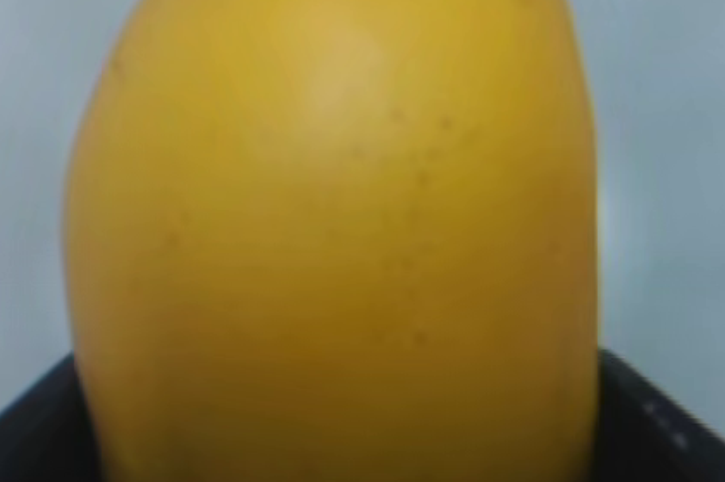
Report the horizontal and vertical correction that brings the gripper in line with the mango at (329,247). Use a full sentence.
The sideways and vertical offset from the gripper's axis to the mango at (329,247) is 0.002 metres to the left and 0.038 metres up.

